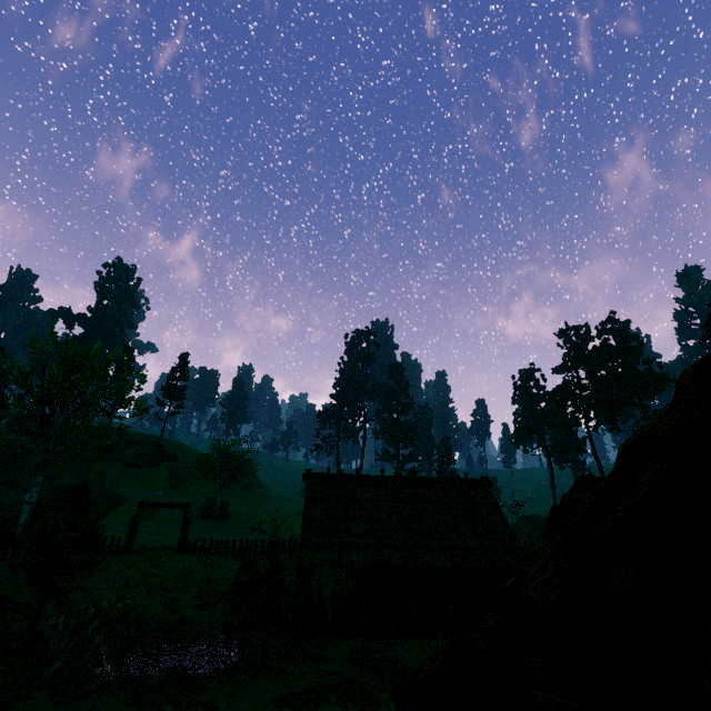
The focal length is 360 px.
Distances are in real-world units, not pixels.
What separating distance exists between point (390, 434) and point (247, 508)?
103 feet

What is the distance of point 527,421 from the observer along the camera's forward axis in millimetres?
69375

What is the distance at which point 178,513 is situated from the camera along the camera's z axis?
147 ft

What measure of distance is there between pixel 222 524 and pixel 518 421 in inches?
2112

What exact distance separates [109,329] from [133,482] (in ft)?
141

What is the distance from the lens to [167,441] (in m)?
60.3

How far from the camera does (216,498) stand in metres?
47.8

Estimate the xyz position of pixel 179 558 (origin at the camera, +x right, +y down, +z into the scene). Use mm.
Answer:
(-13296, 15309, 26844)

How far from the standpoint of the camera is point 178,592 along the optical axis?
74.5 ft

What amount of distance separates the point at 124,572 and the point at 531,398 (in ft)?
216

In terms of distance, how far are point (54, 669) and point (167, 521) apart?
34.3 metres

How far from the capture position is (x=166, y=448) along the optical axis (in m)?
57.3

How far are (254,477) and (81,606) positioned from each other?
50.1 meters

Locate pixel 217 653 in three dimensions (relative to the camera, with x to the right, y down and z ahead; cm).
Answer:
(-628, 1354, 1614)

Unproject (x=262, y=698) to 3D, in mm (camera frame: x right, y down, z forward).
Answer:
(-2779, 10266, 10648)

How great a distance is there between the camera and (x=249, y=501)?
58438mm

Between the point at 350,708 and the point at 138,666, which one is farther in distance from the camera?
the point at 138,666

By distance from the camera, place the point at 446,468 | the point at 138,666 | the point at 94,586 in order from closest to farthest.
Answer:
1. the point at 138,666
2. the point at 94,586
3. the point at 446,468

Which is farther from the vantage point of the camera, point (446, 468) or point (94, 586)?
point (446, 468)

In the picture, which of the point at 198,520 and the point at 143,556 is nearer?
the point at 143,556

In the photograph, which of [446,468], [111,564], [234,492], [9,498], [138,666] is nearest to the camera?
[138,666]

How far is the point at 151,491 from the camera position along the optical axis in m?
51.0

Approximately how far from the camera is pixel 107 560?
949 inches
